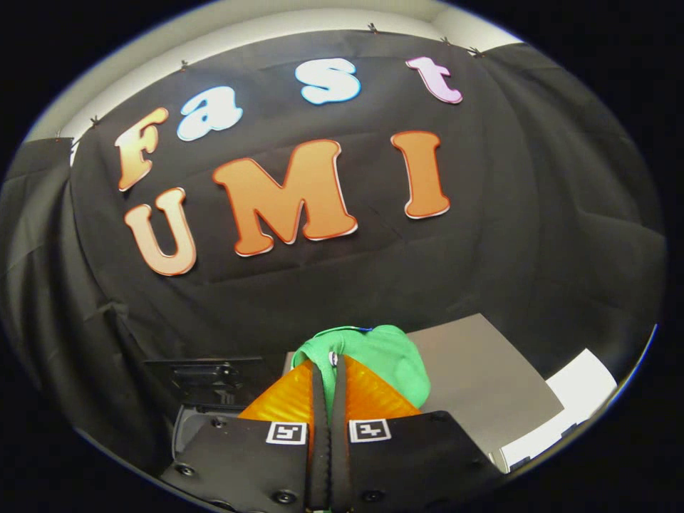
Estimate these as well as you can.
Measured from the camera, point [482, 174] is 65.0cm away.
The distance from the camera to point [352, 141] is 58.8cm.
Point [383, 405] has a depth from the camera of 8.6cm.
The depth gap between point [199, 187] and the farther point [367, 303] is 17.8cm.
Measured from the camera, point [216, 112] is 49.9cm away.
Measured from the camera, point [353, 149] is 59.6cm away.
The straight-line distance between point [352, 141] and point [482, 174] is 47.6cm.
